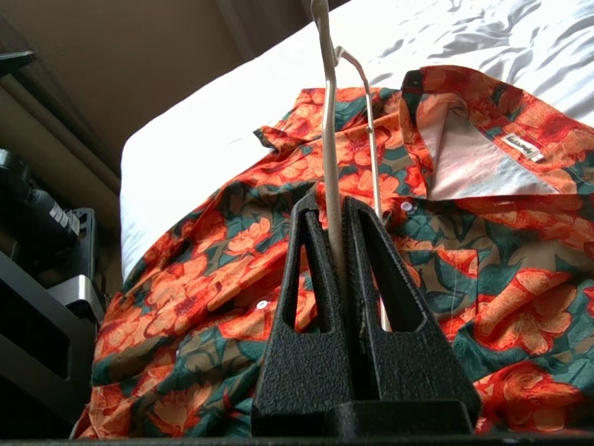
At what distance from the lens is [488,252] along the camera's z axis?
0.374 metres

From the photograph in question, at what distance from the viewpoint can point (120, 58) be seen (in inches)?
54.64

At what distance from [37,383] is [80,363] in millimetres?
87

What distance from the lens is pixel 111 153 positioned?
58.91 inches

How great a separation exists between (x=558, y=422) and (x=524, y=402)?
2.3 cm

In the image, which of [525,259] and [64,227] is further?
[64,227]

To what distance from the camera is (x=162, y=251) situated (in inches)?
22.46

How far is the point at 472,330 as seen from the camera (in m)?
0.319

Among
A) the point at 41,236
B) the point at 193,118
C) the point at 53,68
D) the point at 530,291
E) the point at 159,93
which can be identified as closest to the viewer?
the point at 530,291

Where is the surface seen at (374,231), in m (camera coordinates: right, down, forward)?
(0.021, 0.002, 0.110)

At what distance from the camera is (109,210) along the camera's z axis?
60.58 inches

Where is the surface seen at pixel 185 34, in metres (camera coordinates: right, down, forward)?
(-0.400, -0.677, 1.443)

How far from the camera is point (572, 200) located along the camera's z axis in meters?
0.313

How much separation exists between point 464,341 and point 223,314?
10.16 inches

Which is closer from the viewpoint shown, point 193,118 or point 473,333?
point 473,333

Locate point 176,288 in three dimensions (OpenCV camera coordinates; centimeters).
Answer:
(-15.5, 8.5, 51.5)

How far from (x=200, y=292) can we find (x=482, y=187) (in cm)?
34.3

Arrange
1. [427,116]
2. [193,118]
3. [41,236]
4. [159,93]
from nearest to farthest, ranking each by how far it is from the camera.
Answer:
[427,116] < [41,236] < [193,118] < [159,93]

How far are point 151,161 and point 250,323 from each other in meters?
0.490

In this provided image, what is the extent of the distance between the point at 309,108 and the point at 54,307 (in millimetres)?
470

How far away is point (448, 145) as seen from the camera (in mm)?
493

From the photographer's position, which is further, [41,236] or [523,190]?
[41,236]

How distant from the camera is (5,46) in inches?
48.26
